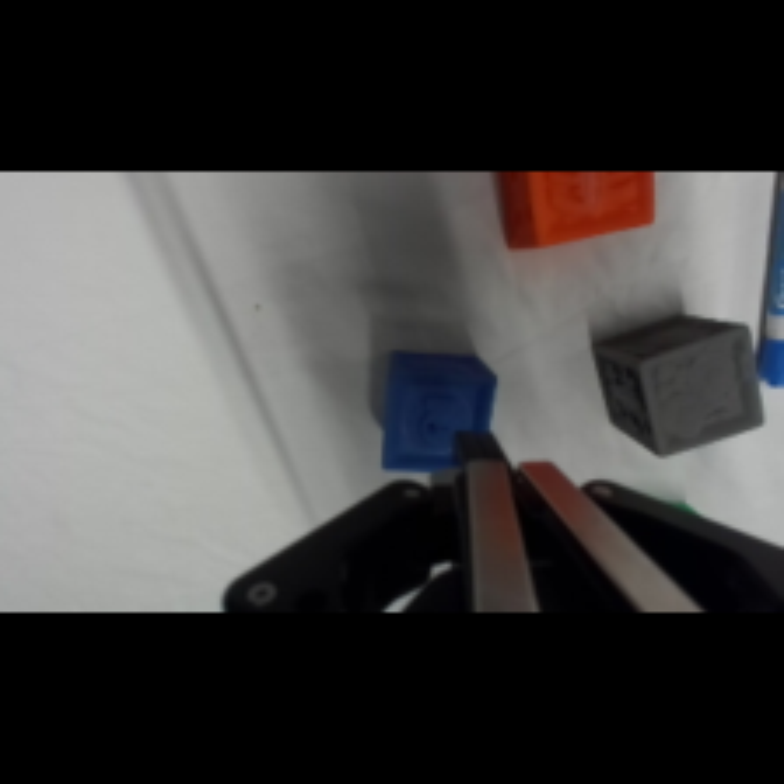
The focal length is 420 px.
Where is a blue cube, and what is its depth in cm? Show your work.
Location: (432, 411)
Opposite edges: (383, 410), (491, 416)
Span in pixels = sqrt((491 - 383)^2 + (416 - 410)^2) = 108 px
Physical span ≈ 5.6 cm
Distance = focal length * physical span / span in pixels = 420 * 5.6 / 108 = 21.8 cm
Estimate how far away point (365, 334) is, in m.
0.255
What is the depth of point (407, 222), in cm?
23.9
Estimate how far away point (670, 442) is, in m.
0.221
